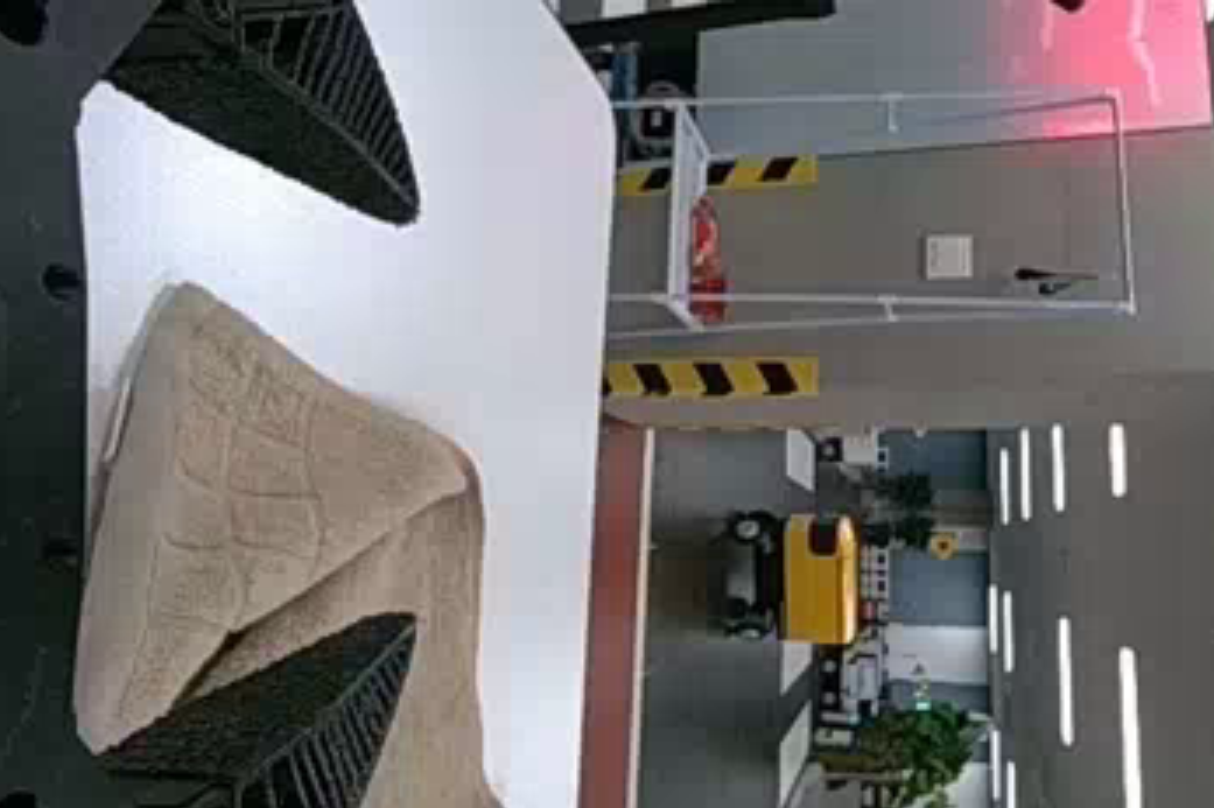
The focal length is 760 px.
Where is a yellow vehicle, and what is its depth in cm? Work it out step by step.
Location: (820, 585)
Edge pixels: (789, 637), (795, 514)
Size in pixels = √((795 - 789)² + (637 - 514)²) = 123 px
True size ≈ 72.5 cm
Depth = focal length · true size / size in pixels = 760 · 72.5 / 123 = 448.0 cm
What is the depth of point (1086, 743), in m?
7.111
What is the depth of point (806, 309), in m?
2.178
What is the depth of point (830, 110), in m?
2.227
